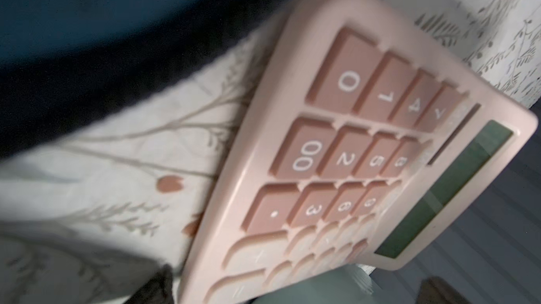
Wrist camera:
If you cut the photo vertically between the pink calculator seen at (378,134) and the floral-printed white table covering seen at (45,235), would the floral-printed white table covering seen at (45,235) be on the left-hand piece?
Yes
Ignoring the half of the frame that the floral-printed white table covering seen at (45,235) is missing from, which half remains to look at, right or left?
Left
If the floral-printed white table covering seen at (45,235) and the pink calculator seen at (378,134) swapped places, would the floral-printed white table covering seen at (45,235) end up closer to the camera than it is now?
No
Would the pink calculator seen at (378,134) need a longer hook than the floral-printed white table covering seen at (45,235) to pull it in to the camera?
Yes
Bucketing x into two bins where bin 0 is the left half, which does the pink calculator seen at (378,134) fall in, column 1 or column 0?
Column 1
